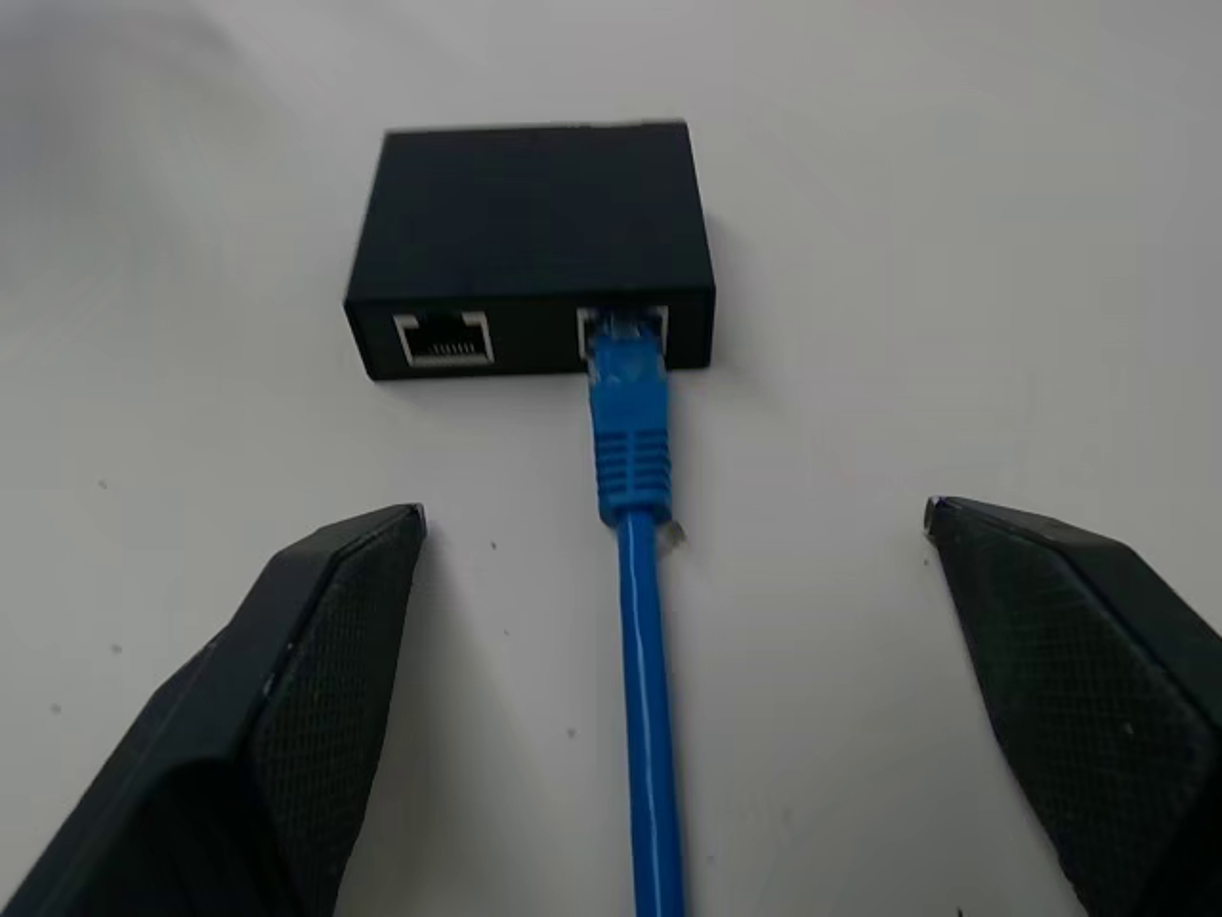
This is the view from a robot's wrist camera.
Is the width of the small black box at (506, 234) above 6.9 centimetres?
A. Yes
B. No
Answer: B.
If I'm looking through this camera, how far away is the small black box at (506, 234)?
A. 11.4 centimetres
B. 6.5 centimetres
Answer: A.
